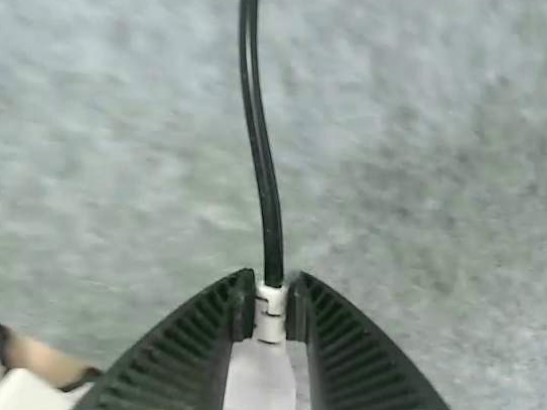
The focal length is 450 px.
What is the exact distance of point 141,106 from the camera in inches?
6.66

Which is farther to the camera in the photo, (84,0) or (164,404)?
(84,0)

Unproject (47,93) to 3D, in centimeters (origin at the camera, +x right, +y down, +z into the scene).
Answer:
(-8.0, -4.0, 16.8)

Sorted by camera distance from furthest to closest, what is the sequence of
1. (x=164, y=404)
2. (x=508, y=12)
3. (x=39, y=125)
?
(x=39, y=125), (x=508, y=12), (x=164, y=404)

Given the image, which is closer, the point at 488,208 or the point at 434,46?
the point at 434,46

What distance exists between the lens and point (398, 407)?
0.265ft

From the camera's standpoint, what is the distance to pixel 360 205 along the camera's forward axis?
7.18 inches

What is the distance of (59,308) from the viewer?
203 mm

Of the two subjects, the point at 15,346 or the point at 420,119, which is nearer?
the point at 420,119

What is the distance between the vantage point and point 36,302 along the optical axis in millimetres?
202

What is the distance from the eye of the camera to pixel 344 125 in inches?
6.69

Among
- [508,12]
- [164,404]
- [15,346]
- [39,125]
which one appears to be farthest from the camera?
[15,346]

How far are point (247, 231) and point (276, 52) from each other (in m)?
0.07

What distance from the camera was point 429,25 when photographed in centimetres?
15.5

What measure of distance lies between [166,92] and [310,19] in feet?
0.19

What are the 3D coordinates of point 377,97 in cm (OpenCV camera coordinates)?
(3.8, -4.0, 16.5)

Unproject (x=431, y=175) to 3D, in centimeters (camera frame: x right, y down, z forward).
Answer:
(6.3, -1.2, 17.7)

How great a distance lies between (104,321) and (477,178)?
0.558 feet

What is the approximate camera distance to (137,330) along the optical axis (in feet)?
0.68

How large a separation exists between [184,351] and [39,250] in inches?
4.90

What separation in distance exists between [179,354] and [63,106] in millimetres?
115

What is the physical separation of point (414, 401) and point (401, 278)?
11.8 cm

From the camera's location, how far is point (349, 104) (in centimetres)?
16.7
